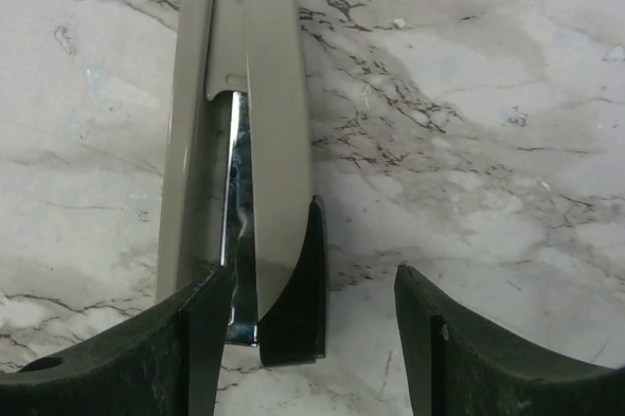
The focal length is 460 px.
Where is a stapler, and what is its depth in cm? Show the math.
Pixel: (243, 223)
Opposite edges: (165, 163), (309, 163)
Size in pixels = 309 - 165 = 144 px
True size ≈ 5.2 cm
Depth = focal length × true size / size in pixels = 460 × 5.2 / 144 = 16.6 cm
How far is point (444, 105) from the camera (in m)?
0.175
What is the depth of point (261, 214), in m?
0.160
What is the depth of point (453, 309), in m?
0.103
